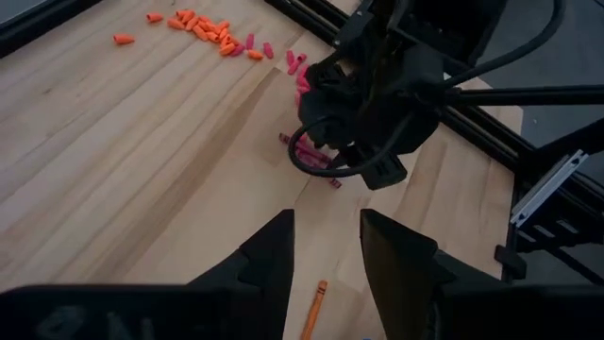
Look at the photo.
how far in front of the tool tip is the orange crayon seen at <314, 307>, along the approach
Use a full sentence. For the fingertips to be even with the orange crayon seen at <314, 307>, the arm must advance 18.3 centimetres.
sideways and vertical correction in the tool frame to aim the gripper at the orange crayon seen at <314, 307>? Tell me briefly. Move 0.1 centimetres right and 21.3 centimetres down.
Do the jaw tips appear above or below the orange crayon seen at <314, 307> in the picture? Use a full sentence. In the picture, the jaw tips are above the orange crayon seen at <314, 307>.
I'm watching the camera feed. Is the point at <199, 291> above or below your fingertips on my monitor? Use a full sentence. The point at <199, 291> appears below the fingertips in the camera image.
